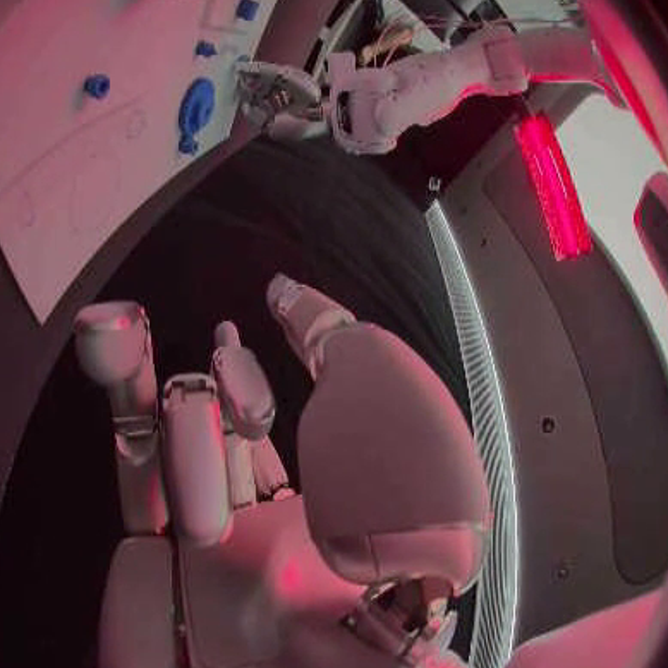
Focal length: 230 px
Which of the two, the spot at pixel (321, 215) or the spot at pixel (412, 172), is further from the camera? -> spot at pixel (412, 172)
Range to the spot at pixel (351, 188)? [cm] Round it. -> 162
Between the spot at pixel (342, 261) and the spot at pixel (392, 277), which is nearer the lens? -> spot at pixel (342, 261)
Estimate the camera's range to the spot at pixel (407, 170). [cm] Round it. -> 269
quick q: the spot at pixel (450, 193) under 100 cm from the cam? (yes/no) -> no
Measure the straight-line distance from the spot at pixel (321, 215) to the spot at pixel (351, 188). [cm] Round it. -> 59
